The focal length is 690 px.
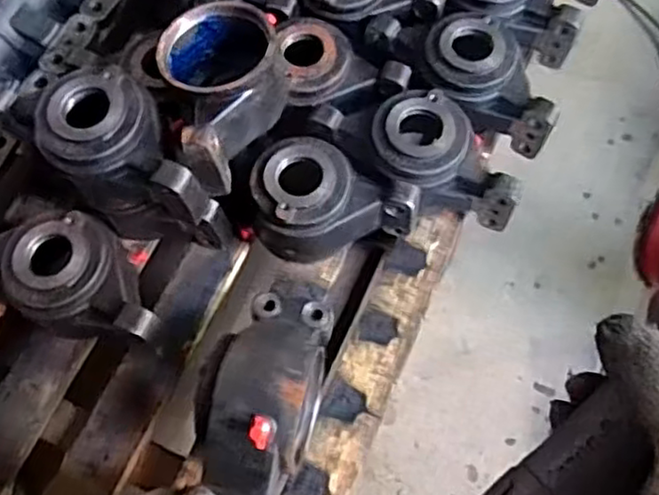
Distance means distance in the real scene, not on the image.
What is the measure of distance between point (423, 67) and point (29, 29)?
0.453 metres

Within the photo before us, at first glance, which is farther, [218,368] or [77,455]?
[77,455]

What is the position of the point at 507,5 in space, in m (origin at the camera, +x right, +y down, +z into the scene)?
(0.196, -0.266, 0.753)

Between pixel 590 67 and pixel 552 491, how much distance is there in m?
0.764

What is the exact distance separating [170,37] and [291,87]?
5.19 inches

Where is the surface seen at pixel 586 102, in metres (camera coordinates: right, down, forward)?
(0.336, -0.189, 0.899)

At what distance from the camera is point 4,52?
0.768m

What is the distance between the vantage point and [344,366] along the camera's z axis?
0.690m

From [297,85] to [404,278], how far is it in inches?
9.10

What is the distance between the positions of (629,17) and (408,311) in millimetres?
542

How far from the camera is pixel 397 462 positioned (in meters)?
0.757

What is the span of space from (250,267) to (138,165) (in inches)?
10.34

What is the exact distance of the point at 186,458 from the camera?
0.673 metres

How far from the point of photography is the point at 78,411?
28.21 inches

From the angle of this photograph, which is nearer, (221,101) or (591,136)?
(221,101)

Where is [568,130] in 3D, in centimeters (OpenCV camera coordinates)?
(31.0, -15.2, 89.2)

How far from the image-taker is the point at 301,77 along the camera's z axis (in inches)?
28.29

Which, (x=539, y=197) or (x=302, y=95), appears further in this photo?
(x=539, y=197)

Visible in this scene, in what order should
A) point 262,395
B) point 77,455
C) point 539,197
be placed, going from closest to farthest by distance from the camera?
point 262,395, point 77,455, point 539,197

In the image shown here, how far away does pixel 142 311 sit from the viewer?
0.636 metres

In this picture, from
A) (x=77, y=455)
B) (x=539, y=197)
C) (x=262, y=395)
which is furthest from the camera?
(x=539, y=197)

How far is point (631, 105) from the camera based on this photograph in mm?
883

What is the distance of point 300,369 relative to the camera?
586 millimetres
